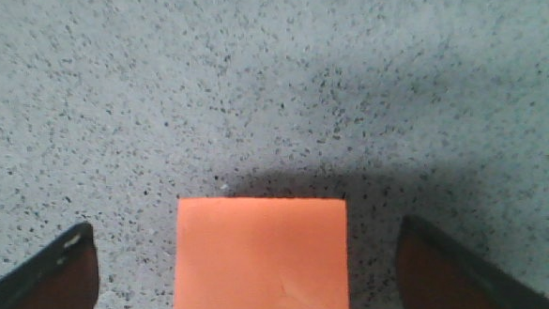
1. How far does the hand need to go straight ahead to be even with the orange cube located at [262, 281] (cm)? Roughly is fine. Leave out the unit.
3
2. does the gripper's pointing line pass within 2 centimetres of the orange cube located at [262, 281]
no
